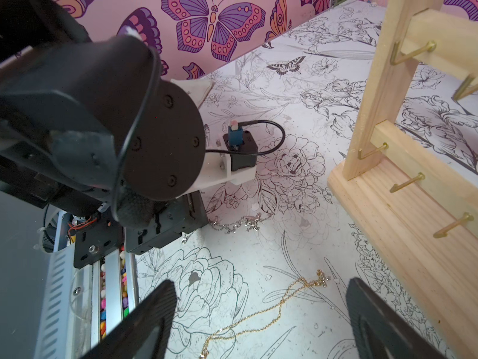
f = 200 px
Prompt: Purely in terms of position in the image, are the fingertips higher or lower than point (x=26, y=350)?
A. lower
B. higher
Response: B

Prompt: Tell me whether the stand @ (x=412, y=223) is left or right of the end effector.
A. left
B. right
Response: B

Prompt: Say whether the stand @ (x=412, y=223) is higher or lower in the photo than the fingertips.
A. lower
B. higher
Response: B

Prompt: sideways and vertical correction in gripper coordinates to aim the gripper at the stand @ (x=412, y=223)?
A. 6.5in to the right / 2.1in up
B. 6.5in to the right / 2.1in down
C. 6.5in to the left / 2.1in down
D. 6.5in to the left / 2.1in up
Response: B

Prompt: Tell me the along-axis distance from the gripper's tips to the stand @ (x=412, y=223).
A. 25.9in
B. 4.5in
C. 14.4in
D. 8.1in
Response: B

